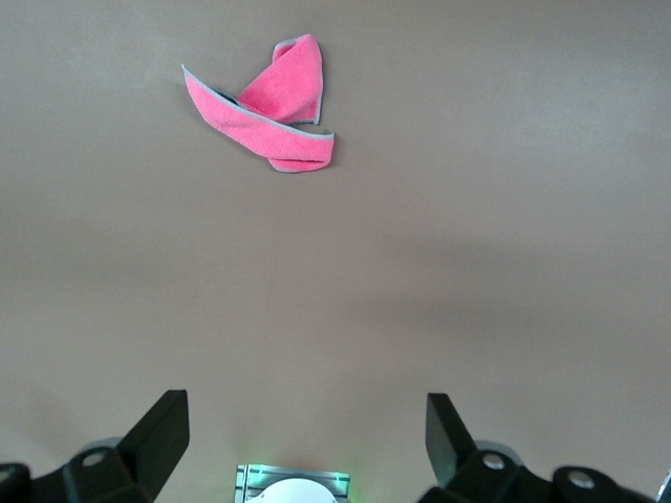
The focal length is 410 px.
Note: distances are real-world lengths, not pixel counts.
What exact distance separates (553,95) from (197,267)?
1.784 ft

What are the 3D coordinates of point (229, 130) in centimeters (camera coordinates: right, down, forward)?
(-13.6, -15.3, 50.6)

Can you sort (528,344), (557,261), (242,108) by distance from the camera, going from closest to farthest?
(242,108), (557,261), (528,344)

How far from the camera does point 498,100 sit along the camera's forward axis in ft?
1.75

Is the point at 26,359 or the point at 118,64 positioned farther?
the point at 26,359

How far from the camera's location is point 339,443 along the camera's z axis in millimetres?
685

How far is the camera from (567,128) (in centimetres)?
54.8

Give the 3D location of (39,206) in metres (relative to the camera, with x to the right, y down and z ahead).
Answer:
(-0.411, -0.064, 0.553)

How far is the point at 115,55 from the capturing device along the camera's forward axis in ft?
1.65

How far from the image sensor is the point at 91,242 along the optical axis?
1.871 ft

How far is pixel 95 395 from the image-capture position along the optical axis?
641mm

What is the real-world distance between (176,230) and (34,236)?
7.89 inches

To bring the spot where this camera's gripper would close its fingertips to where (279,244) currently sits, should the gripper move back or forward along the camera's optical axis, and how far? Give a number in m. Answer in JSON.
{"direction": "forward", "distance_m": 0.417}

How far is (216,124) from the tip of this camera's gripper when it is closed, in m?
0.43

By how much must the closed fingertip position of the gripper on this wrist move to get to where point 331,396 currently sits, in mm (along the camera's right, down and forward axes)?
(1, 173, 493)

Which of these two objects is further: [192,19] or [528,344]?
[528,344]

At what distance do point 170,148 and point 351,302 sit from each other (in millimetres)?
332

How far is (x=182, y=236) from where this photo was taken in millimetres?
573

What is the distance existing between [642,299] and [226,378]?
2.174ft

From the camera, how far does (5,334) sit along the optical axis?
60.5cm

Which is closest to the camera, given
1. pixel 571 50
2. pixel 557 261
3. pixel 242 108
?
pixel 242 108

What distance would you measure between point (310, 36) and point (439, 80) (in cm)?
17.4

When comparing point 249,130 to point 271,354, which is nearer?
point 249,130

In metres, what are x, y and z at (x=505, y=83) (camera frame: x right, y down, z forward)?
(0.220, -0.223, 0.529)

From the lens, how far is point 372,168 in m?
0.56

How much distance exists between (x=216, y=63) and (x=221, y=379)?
462 mm

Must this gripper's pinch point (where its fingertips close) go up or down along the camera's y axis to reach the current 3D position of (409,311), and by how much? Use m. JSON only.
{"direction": "down", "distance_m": 0.030}
